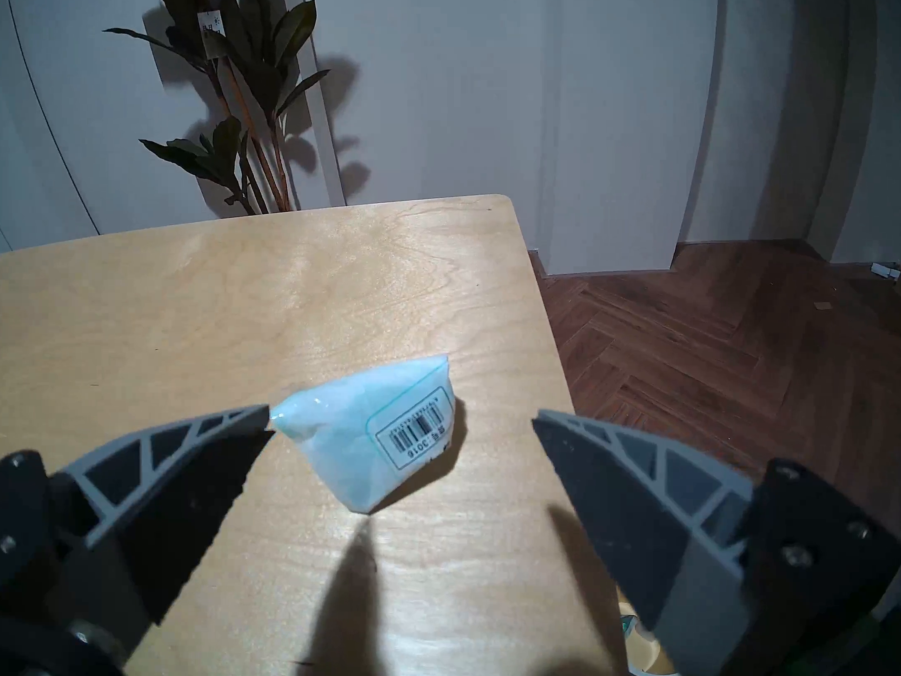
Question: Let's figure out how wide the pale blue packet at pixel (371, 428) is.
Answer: approximately 2.1in

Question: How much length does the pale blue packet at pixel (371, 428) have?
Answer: approximately 3.0in

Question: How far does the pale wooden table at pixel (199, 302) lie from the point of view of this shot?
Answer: approximately 13.2in

